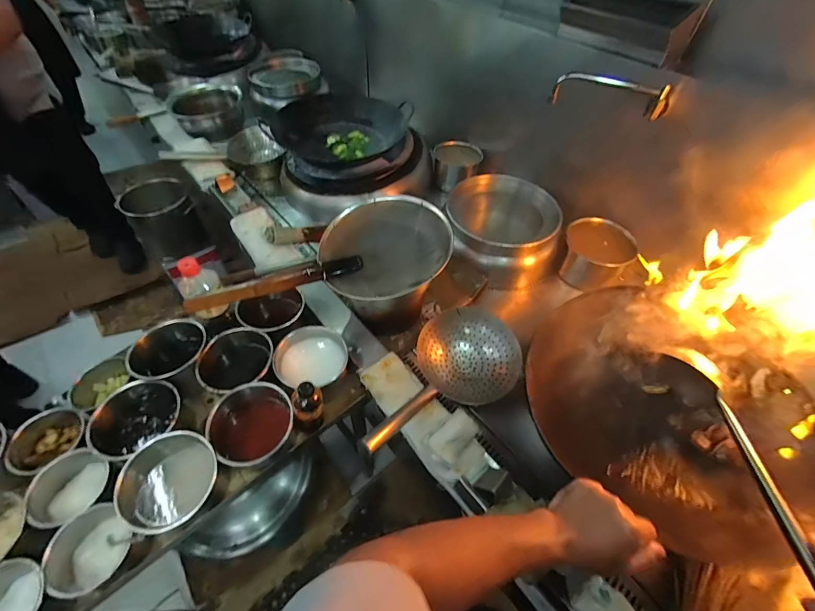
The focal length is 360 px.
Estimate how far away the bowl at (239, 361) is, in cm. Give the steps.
Edge pixels: (196, 361), (271, 361)
Real size: about 16.5 cm
Size in pixels = 271 - 196 = 75 px
Depth = focal length * real size / size in pixels = 360 * 16.5 / 75 = 79.2 cm
